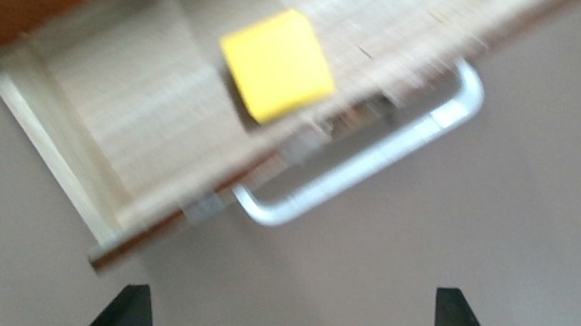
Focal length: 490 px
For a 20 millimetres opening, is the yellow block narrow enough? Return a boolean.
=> False
